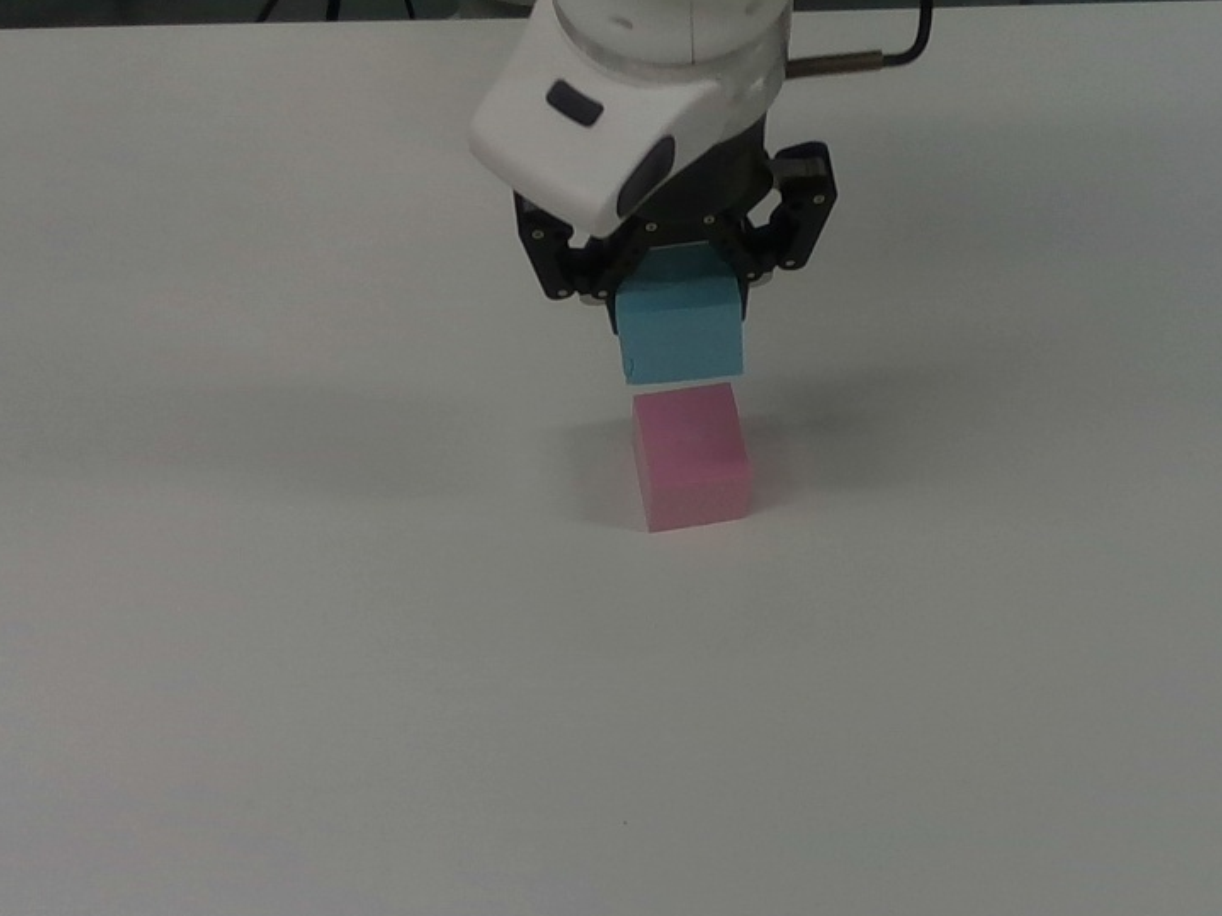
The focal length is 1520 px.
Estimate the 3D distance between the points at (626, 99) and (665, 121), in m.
0.02
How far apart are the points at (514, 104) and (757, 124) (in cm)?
10.2
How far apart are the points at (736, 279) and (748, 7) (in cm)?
21.2
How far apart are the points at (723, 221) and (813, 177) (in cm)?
4.4
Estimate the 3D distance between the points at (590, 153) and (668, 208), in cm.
8.3
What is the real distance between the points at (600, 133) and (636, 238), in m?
0.12
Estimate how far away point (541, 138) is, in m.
0.53
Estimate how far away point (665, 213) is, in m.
0.61
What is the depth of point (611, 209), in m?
0.53
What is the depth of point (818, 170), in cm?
65.2
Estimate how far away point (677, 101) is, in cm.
52.5
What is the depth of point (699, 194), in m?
0.60
